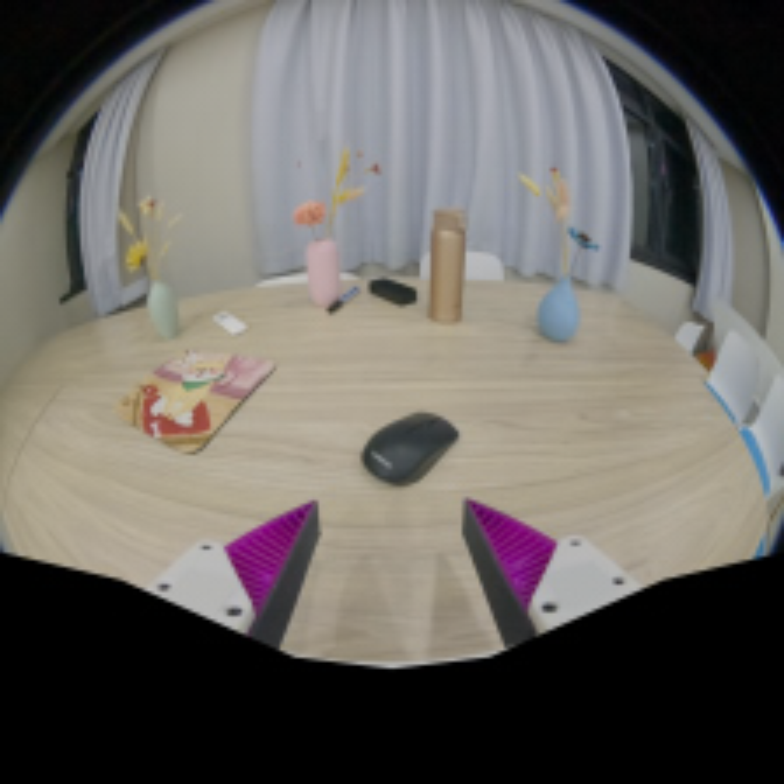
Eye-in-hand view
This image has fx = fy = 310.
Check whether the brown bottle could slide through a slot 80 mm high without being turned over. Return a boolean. false
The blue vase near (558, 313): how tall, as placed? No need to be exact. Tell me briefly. I'd say 113 mm.
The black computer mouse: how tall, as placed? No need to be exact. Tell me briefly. Its top is 33 mm up.
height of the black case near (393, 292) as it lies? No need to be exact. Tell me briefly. It's 33 mm tall.
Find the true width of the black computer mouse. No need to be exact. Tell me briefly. Approximately 53 mm.
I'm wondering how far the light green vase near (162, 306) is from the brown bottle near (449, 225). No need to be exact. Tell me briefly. Looks like 600 mm.
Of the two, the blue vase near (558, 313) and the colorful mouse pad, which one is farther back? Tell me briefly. That would be the blue vase.
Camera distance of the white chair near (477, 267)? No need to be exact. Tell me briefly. I'd say 1145 mm.
